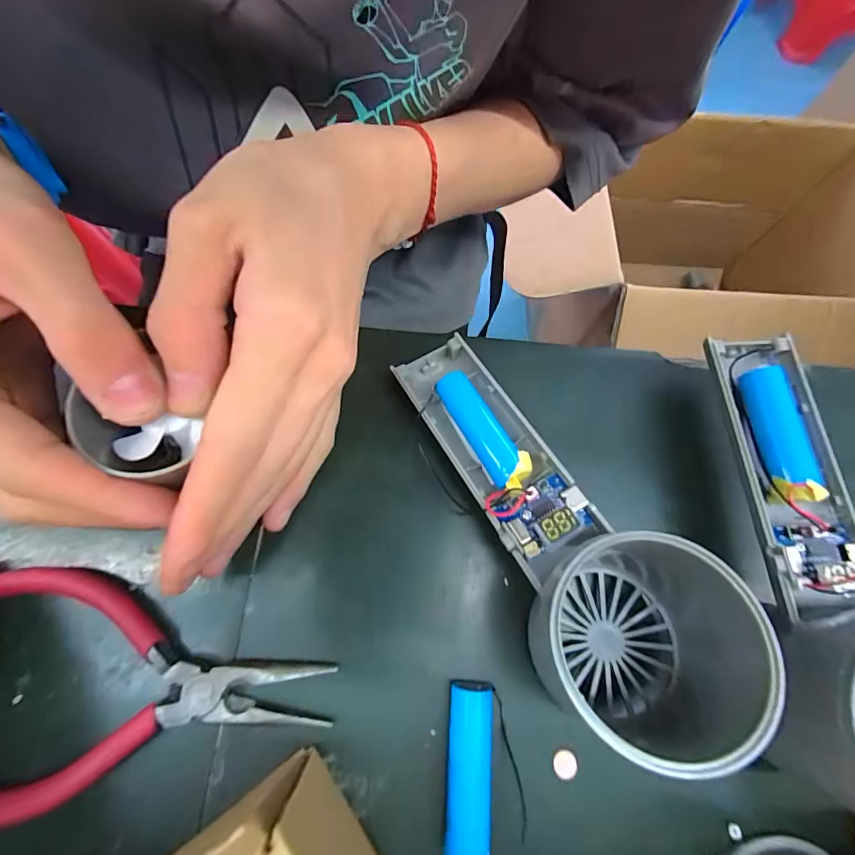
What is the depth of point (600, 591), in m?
0.12
